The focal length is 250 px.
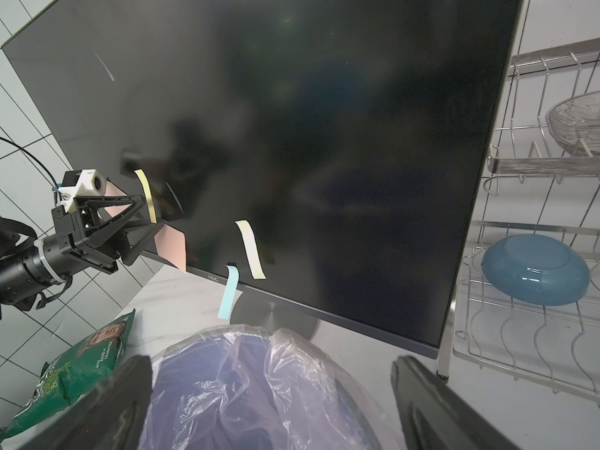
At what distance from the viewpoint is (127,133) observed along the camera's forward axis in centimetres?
29.4

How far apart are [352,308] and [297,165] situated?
16.1 cm

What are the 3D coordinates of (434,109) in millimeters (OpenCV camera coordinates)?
(79, -65, 161)

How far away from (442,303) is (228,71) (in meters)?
0.258

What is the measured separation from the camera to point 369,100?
17.1cm

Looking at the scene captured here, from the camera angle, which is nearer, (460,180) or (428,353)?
(460,180)

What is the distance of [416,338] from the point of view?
0.268 meters

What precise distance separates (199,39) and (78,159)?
0.350 meters

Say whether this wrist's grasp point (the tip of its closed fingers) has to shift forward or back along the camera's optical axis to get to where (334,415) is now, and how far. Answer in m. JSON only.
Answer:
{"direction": "forward", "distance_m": 0.061}

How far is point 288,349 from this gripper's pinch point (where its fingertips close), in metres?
0.099

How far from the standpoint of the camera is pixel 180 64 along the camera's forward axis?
0.698 ft

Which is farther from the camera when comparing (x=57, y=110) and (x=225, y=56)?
(x=57, y=110)

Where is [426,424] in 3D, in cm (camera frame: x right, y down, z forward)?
(3.8, 5.7, 8.1)

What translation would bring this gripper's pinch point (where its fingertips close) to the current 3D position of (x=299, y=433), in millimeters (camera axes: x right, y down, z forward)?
(9, 79, 74)

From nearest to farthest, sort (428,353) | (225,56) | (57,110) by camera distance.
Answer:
(225,56)
(428,353)
(57,110)

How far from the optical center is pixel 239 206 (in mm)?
277

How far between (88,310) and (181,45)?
75.8cm

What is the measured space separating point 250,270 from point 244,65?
8.90 inches

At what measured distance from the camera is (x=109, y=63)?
246 millimetres

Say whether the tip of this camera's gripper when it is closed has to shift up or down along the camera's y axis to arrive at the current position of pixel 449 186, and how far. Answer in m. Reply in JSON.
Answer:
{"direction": "up", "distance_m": 0.075}

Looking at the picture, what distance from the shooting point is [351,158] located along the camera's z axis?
19.7 cm

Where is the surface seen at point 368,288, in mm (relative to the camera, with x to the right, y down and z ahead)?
(66, 59, 261)

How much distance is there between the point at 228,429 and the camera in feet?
0.755

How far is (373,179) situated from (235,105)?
129 millimetres

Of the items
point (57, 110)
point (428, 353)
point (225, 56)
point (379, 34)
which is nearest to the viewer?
point (379, 34)

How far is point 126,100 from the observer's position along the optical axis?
0.264m

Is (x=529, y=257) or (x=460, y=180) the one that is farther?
(x=529, y=257)
